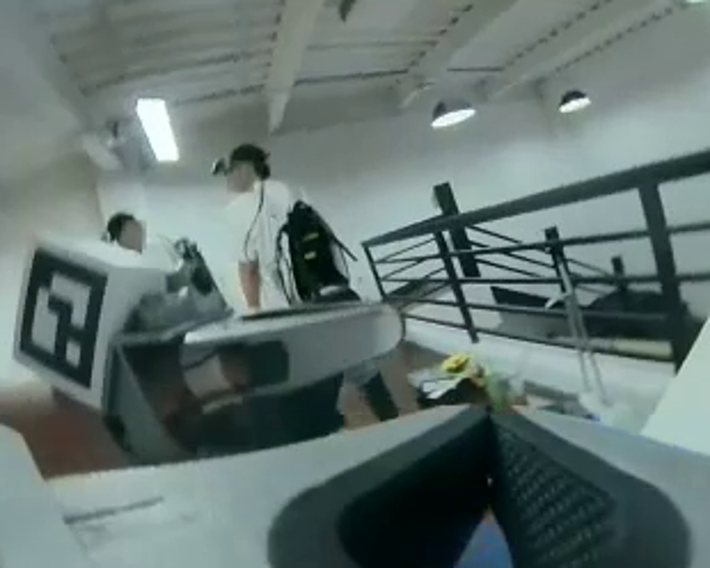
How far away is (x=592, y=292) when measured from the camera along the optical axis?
15.260 ft

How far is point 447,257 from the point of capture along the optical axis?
7.129 ft

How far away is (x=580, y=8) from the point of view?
2.83 m

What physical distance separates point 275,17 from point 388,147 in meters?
2.46

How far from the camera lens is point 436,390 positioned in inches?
78.29

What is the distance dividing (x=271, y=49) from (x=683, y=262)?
6396mm

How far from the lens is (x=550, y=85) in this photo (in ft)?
16.60

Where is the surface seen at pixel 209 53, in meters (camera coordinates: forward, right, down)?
(2.811, -1.419, -1.910)

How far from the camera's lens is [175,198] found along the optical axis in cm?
410.2

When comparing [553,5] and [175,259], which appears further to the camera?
[553,5]

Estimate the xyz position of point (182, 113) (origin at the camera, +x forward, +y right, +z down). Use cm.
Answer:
(373.1, -202.6, -177.0)

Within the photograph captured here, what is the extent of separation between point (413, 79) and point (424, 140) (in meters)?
0.96

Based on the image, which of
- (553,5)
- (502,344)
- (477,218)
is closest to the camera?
(477,218)

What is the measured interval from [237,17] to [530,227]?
475.2 centimetres

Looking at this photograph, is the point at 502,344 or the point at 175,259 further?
the point at 502,344

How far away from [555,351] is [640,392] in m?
0.61

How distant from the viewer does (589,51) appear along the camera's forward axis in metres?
4.12

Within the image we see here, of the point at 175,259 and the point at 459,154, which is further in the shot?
the point at 459,154

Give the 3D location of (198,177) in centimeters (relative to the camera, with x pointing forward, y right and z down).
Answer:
(414.7, -189.2, -117.4)

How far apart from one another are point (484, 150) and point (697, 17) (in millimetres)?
4006

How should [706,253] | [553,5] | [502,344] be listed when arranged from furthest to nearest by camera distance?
1. [706,253]
2. [553,5]
3. [502,344]

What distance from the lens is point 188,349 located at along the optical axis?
176 millimetres

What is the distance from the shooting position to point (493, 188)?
16.691 feet
